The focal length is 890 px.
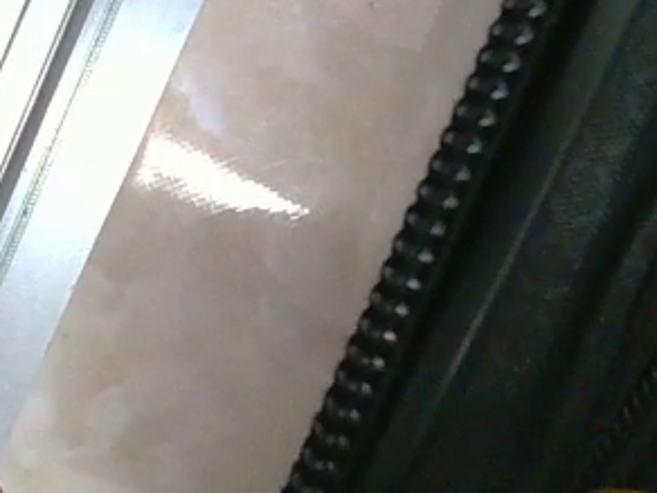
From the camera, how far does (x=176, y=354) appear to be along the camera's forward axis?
0.177 meters

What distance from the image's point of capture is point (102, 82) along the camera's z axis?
195mm

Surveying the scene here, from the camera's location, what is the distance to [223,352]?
177 millimetres

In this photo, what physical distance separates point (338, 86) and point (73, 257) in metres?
0.075

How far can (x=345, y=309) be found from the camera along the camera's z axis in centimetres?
17.4

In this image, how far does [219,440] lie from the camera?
0.179 m

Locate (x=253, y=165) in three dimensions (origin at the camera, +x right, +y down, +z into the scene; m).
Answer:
(-0.015, -0.016, 0.172)

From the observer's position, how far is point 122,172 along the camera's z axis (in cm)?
19.3

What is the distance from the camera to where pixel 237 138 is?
0.172m

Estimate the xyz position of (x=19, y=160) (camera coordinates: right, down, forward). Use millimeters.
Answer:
(-72, -20, 202)

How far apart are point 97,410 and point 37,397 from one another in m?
0.013

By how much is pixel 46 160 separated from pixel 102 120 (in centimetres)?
1.7

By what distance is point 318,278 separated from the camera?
17.3cm

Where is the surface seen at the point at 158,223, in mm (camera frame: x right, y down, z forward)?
(-34, -5, 175)

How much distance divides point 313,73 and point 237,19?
1.8 centimetres

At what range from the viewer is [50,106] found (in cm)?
19.9
